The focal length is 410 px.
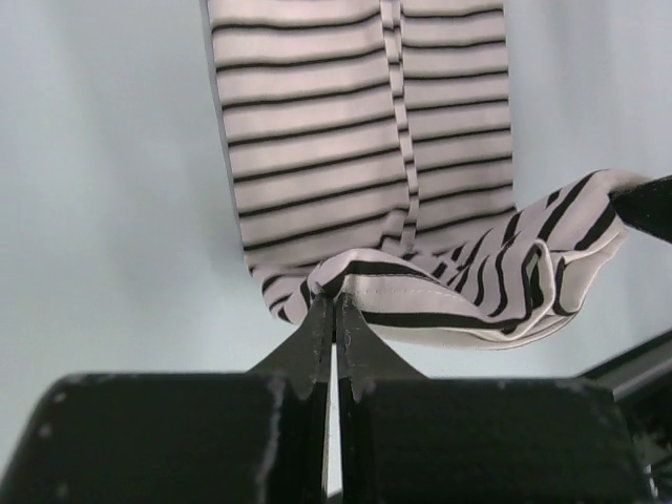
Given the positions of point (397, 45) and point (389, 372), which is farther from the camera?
point (397, 45)

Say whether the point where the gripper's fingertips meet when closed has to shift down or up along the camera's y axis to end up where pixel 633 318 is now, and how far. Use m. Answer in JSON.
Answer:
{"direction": "down", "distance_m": 0.039}

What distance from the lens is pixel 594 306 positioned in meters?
0.342

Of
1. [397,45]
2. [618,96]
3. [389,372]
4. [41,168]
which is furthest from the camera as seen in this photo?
[618,96]

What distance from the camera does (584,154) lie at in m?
0.316

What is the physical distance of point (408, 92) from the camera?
0.835 feet

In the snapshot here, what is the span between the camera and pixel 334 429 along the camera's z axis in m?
0.081

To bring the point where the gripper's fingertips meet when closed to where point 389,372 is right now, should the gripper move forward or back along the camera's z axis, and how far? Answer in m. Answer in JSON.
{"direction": "back", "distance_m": 0.068}

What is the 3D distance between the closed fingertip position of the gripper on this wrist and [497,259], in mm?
84

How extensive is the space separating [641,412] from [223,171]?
395 mm

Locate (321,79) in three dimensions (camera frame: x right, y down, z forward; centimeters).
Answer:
(-1.0, -10.1, 23.4)

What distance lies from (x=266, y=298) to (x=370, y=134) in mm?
115

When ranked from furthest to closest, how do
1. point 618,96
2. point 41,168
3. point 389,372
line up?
point 618,96 > point 41,168 > point 389,372

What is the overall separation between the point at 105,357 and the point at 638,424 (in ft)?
1.362

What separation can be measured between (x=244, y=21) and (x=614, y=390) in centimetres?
40.2

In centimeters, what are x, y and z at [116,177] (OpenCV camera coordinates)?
(-11.2, -3.9, 20.4)

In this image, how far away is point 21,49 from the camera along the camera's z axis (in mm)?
185

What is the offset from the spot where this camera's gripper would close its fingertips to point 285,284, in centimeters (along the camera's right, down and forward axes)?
(-2.6, -0.3, 6.4)

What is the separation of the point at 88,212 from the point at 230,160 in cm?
7.5

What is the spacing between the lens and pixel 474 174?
27.7cm

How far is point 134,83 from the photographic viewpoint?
0.203 metres

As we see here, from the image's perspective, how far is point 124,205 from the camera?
0.678 feet

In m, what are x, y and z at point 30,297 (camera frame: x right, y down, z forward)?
(-0.149, 0.020, 0.197)

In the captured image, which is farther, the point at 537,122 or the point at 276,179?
the point at 537,122

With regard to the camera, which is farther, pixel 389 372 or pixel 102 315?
pixel 102 315

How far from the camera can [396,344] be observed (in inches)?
10.85

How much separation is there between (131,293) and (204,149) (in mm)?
84
